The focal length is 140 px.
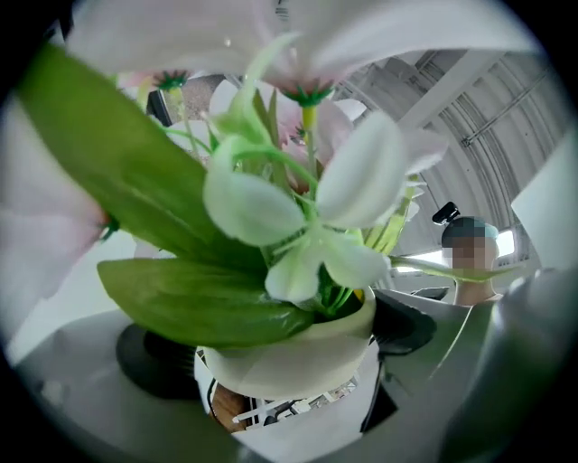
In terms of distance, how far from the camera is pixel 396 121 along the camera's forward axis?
104.6 centimetres

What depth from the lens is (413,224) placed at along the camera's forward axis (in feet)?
4.708

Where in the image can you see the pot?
(299, 357)

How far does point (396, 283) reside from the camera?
5.778 feet

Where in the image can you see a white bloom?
(314, 246)
